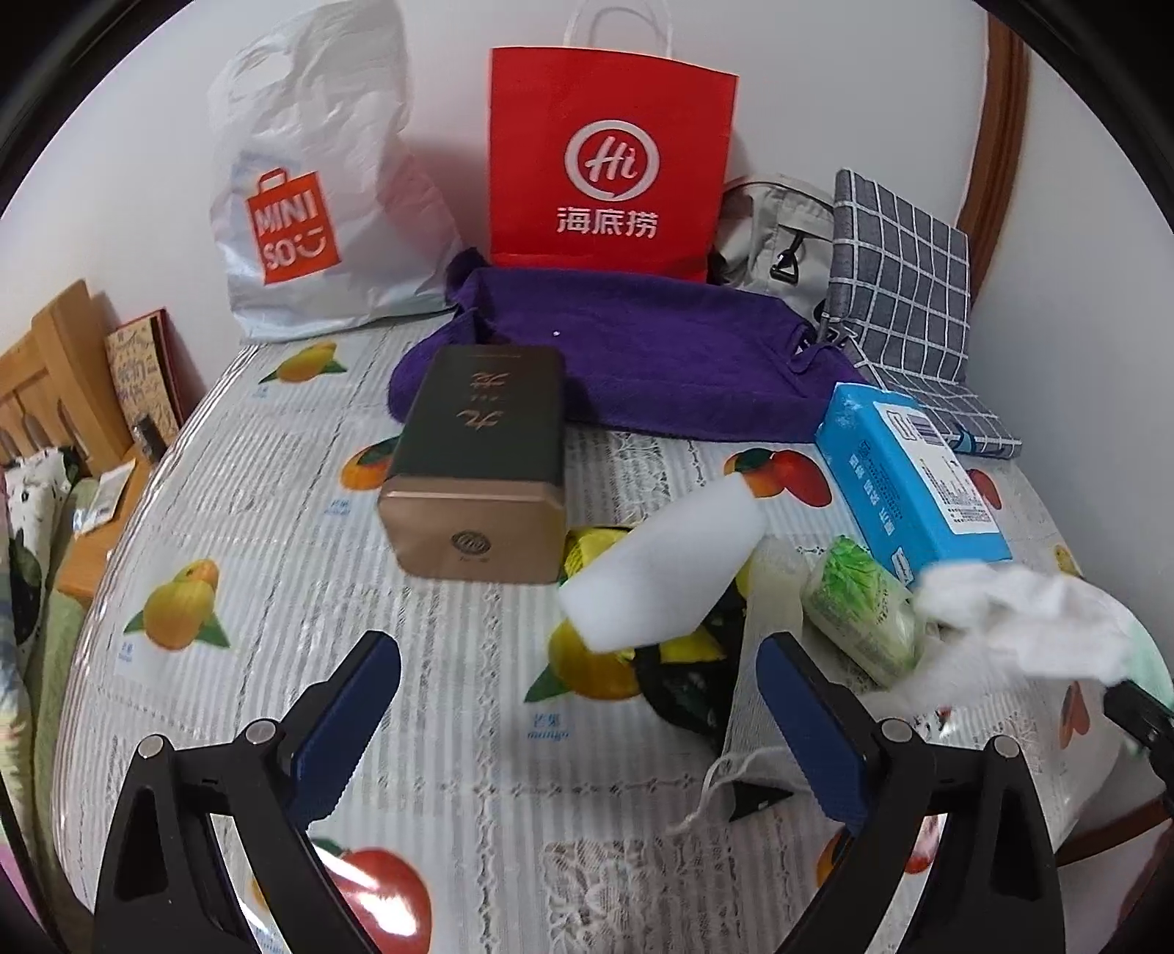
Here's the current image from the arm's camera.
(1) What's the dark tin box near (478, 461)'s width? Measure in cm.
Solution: My estimate is 7.6 centimeters.
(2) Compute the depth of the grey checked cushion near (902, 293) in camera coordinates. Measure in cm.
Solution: I'd say 36.0 centimeters.
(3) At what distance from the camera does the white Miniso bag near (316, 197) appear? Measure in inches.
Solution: It's about 9.6 inches away.
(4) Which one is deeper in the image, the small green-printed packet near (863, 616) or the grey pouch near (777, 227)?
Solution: The grey pouch is more distant.
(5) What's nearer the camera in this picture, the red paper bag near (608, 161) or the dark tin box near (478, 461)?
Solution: the dark tin box
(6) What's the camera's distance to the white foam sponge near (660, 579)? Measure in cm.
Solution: It's 14.3 centimeters away.
